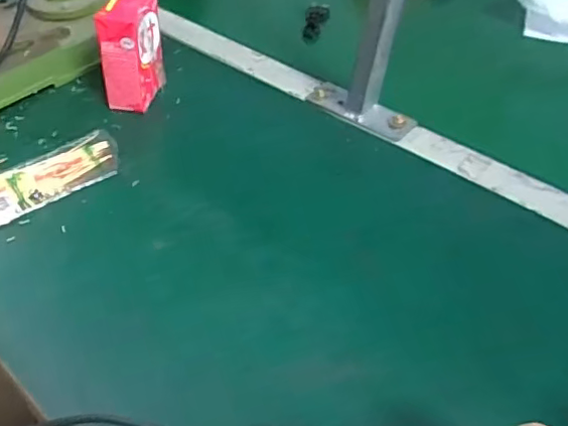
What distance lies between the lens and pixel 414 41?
3.559 feet

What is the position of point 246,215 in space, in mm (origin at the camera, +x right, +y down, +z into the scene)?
(-38, 1, 505)

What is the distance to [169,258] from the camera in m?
0.455

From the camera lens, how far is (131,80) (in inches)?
22.04

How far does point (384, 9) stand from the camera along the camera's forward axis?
20.62 inches

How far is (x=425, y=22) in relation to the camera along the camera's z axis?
104.1 centimetres

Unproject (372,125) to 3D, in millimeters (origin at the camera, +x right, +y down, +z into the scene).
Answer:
(80, -88, 599)

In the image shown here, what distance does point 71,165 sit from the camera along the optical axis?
519 millimetres

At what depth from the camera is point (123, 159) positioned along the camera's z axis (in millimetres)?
536

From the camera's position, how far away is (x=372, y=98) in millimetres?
591

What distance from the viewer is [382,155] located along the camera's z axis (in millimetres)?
565

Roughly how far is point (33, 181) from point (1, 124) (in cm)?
11.3

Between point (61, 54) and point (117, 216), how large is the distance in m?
0.241

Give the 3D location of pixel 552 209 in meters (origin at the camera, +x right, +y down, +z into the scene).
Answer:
(0.220, -0.004, 0.542)

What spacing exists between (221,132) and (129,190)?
126 millimetres
